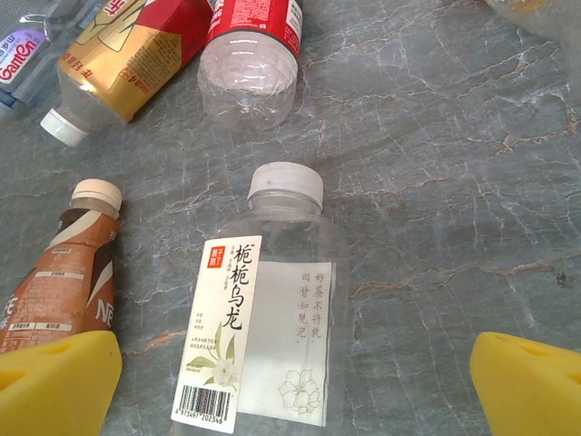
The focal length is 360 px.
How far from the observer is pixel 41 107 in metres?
0.378

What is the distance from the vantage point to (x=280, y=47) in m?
0.219

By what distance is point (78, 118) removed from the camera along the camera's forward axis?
27.9cm

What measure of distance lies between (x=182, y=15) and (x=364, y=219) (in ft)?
0.709

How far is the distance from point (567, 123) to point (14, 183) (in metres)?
0.444

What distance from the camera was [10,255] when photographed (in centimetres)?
30.1

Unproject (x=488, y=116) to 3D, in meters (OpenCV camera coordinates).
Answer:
(0.110, -0.056, 0.199)

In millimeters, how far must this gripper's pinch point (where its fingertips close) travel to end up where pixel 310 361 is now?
95

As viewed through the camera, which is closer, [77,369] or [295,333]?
[77,369]

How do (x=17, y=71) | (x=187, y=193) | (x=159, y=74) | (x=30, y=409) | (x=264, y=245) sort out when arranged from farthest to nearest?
(x=17, y=71)
(x=159, y=74)
(x=187, y=193)
(x=264, y=245)
(x=30, y=409)

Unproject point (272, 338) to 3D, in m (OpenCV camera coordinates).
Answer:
(-0.010, 0.056, 0.160)

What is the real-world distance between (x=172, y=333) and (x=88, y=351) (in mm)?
144

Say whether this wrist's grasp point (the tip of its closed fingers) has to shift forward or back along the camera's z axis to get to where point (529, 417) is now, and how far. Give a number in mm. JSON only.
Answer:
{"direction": "back", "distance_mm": 22}

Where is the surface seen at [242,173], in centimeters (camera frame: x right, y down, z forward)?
(-3.5, -2.9, 24.6)

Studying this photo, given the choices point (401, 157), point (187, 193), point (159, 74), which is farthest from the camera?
point (159, 74)

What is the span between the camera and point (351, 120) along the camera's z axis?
23.1cm

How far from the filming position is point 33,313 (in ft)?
0.617

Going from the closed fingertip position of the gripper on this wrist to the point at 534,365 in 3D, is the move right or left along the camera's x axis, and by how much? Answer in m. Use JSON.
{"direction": "right", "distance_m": 0.048}

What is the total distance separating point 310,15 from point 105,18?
157mm

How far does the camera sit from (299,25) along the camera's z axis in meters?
0.240

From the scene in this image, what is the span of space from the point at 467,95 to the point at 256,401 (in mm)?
206

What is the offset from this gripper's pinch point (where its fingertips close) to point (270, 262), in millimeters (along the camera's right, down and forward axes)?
(-11, -14, 68)

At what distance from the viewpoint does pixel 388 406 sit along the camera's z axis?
163 millimetres

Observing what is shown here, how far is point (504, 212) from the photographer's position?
0.177m

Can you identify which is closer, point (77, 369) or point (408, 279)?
point (77, 369)

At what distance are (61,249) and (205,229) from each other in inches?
3.46

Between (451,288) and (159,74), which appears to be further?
(159,74)
